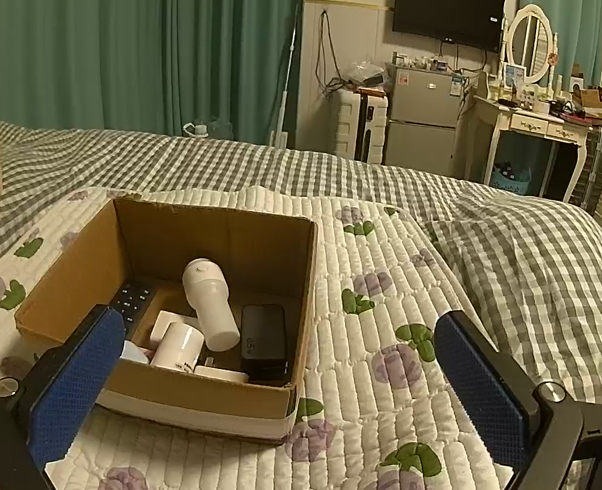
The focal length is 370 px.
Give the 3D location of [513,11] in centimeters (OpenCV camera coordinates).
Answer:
(143.2, -145.8, 179.1)

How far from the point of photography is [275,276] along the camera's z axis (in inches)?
15.66

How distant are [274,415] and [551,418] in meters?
0.21

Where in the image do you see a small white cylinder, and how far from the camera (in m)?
(179, 346), 0.297 m

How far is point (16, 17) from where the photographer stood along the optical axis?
825mm

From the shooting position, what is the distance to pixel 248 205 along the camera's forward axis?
0.54 meters

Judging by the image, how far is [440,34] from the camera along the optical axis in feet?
6.23

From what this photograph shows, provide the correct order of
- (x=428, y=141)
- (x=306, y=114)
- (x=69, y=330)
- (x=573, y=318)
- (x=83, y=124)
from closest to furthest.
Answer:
(x=573, y=318) < (x=69, y=330) < (x=83, y=124) < (x=428, y=141) < (x=306, y=114)

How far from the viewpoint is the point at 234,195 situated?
0.56 meters

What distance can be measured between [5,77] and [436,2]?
2.25 m

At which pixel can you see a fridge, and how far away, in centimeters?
(423, 122), 190.3 centimeters

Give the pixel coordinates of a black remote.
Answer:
[133,300]

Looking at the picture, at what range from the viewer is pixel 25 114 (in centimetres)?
103.9

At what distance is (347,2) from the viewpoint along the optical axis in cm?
190.9

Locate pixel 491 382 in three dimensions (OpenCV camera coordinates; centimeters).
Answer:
(4.5, 3.4, 7.6)

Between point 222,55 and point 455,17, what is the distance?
4.961 ft

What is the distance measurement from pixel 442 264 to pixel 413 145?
1.73 metres

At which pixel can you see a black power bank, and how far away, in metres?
(265, 340), 0.328 metres

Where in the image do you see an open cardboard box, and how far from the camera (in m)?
(70, 279), 0.295 m

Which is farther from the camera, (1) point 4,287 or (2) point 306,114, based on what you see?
(2) point 306,114

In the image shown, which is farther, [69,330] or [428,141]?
[428,141]

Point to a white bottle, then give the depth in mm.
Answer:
(212, 303), 340 mm

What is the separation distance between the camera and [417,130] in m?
1.93
